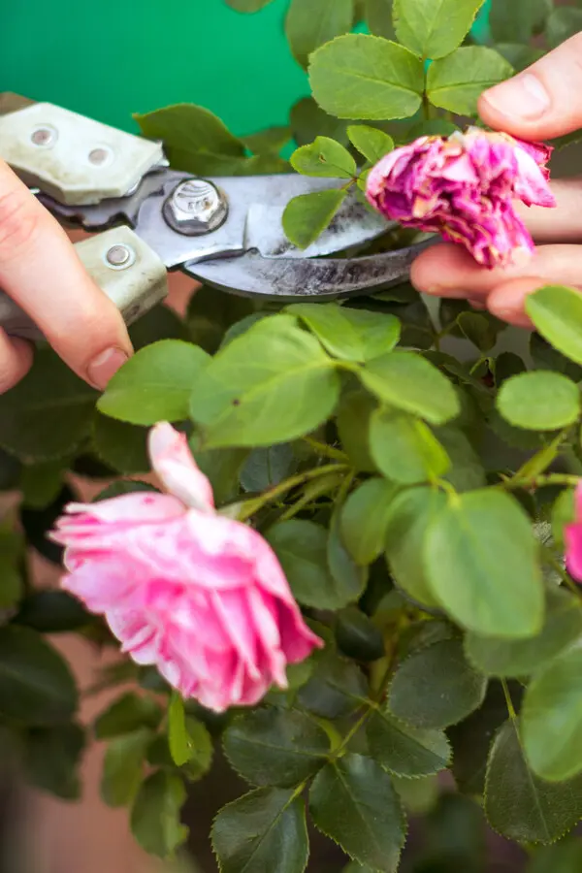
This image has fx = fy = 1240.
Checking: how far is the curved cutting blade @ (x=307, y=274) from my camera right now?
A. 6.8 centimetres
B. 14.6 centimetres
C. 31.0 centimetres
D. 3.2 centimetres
C. 31.0 centimetres
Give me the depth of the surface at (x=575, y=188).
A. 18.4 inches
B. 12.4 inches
B. 12.4 inches
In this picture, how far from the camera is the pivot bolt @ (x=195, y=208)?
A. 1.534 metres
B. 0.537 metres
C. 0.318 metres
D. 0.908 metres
C. 0.318 metres
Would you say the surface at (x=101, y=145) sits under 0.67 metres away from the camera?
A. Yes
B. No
A. Yes
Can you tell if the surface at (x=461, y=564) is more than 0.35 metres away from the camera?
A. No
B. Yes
A. No
